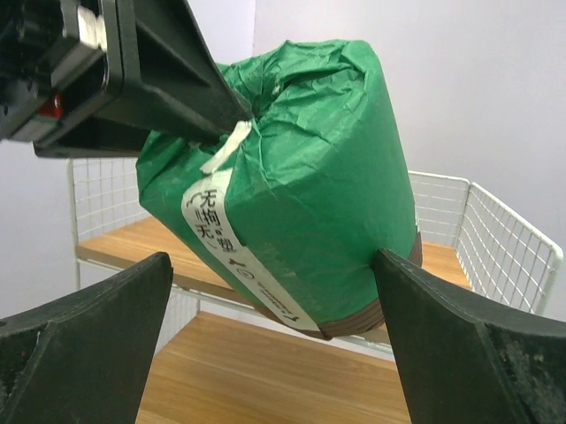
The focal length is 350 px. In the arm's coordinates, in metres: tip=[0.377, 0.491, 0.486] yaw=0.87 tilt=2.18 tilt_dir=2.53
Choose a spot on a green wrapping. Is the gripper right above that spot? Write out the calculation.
Green wrapping: pixel (319, 196)
Spot straight below the gripper: (271, 259)
Offset right in the image ≈ 0.012 m
Offset up in the image ≈ -0.030 m, ignoring height (the point only appears above the landing spot because of the viewpoint)
Image right, in the arm's axes = (cos(yaw), sin(yaw)) = (cos(0.87), sin(0.87)) = (0.645, 0.764)
Image up, in the arm's axes = (-sin(yaw), cos(yaw)) = (-0.764, 0.645)
Move = offset right × image right + offset up × image up = 0.012 × (0.645, 0.764) + (-0.030) × (-0.764, 0.645) = (0.031, -0.010) m
New position = tip + move = (0.377, 0.491) + (0.031, -0.010) = (0.408, 0.481) m
Length of the move = √(0.031² + (-0.010)²) = 0.033 m
Lined up (within 0.02 m)? 0.033 ≥ 0.02, so no
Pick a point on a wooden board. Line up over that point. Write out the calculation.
Wooden board: pixel (226, 370)
Spot straight below the gripper: (271, 259)
Offset right in the image ≈ -0.032 m
Offset up in the image ≈ 0.185 m, ignoring height (the point only appears below the landing spot because of the viewpoint)
Image right, in the arm's axes = (cos(yaw), sin(yaw)) = (cos(0.87), sin(0.87)) = (0.645, 0.764)
Image up, in the arm's axes = (-sin(yaw), cos(yaw)) = (-0.764, 0.645)
Move = offset right × image right + offset up × image up = -0.032 × (0.645, 0.764) + 0.185 × (-0.764, 0.645) = (-0.162, 0.095) m
New position = tip + move = (0.377, 0.491) + (-0.162, 0.095) = (0.215, 0.586) m
Length of the move = √((-0.162)² + 0.095²) = 0.188 m
Lined up before moving (within 0.02 m)? 0.188 ≥ 0.02, so no
